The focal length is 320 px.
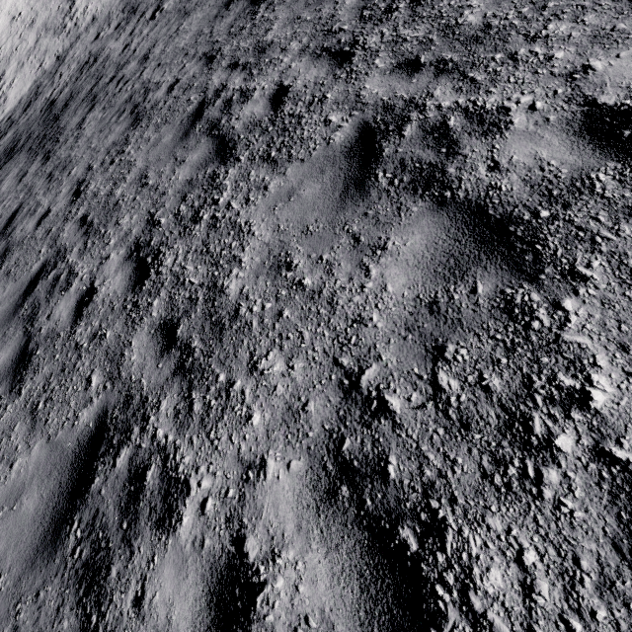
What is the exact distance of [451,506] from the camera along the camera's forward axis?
1681 mm

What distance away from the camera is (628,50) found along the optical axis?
256 cm

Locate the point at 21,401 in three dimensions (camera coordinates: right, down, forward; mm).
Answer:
(-3611, 1046, 3871)

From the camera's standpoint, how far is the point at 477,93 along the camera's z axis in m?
3.04

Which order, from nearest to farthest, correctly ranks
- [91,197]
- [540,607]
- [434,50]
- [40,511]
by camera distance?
1. [540,607]
2. [40,511]
3. [434,50]
4. [91,197]

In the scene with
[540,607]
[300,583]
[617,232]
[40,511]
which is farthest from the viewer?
[40,511]

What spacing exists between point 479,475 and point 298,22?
7.59 meters

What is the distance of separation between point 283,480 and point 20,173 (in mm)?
12820

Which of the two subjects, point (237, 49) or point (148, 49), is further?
point (148, 49)

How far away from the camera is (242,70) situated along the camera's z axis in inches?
231

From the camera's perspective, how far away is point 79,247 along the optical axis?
5.28 meters

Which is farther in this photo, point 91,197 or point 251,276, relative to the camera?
point 91,197

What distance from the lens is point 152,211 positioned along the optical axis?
4762 mm

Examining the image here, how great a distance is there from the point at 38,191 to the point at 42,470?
7.97 metres

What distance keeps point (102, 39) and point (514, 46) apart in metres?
18.4

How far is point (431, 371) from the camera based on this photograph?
204 cm

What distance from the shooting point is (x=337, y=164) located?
11.3 feet

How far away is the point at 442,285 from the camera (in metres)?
2.28

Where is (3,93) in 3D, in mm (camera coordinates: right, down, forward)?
(-16582, -11815, 16766)

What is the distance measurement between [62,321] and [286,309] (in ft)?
11.8

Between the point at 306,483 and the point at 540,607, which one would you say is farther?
the point at 306,483

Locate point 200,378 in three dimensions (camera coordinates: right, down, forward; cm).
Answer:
(-103, 56, 282)

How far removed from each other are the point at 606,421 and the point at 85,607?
11.7 ft
